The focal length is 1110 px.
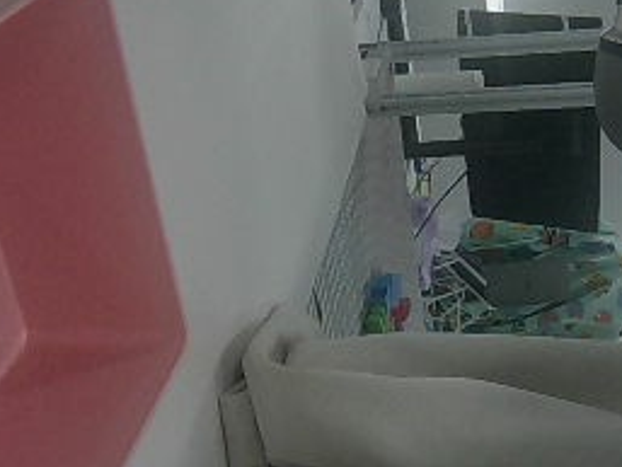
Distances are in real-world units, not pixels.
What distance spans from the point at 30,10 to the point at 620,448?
2.136 ft

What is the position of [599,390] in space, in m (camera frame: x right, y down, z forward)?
(0.277, 0.152, 1.053)

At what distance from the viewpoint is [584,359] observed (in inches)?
41.90

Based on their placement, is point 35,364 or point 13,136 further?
point 35,364

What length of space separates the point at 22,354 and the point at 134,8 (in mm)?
324

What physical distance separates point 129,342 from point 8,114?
0.152m

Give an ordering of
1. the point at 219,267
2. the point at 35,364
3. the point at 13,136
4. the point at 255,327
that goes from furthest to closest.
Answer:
the point at 255,327, the point at 219,267, the point at 35,364, the point at 13,136

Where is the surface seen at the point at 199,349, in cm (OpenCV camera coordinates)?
(-9.9, 10.4, 99.9)

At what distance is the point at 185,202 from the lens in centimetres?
98.1

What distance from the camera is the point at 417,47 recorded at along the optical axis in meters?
2.039

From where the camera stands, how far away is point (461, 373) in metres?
1.074

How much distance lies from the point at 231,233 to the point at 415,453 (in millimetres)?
284

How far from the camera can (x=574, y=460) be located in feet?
3.216

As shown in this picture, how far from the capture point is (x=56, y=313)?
0.684 metres

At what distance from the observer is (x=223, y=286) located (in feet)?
3.530

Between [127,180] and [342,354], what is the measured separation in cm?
50.8

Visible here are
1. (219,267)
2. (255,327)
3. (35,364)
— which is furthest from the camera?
(255,327)

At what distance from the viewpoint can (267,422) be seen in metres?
1.024

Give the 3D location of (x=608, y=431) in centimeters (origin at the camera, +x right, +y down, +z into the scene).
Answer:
(27.0, 18.0, 99.0)

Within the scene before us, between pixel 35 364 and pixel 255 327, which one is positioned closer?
pixel 35 364

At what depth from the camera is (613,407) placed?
1.046 metres

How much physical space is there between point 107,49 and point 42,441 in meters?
0.209

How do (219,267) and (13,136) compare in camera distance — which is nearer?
(13,136)
